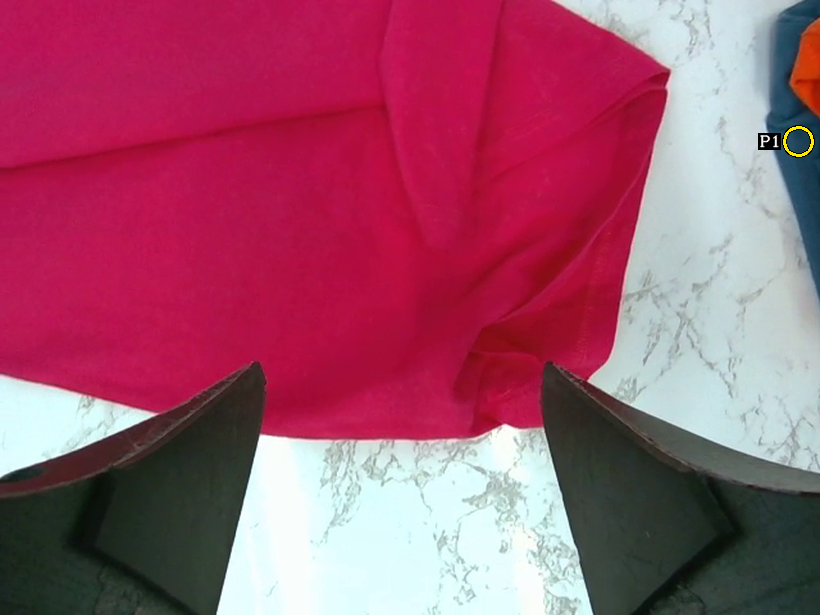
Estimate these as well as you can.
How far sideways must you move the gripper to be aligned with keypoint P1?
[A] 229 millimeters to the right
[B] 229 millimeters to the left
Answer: A
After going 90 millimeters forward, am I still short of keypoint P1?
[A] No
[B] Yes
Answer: B
